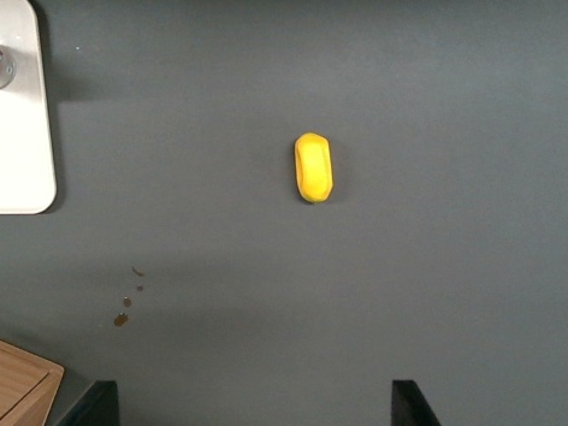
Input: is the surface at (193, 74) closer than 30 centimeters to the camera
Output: no
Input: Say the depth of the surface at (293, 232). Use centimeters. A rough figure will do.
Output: 60 centimeters
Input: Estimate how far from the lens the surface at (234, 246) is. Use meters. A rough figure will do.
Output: 0.60 meters
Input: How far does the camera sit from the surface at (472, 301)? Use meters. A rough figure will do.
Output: 0.61 meters
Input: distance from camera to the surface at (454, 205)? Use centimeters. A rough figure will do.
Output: 59 centimeters
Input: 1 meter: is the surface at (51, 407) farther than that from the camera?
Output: no
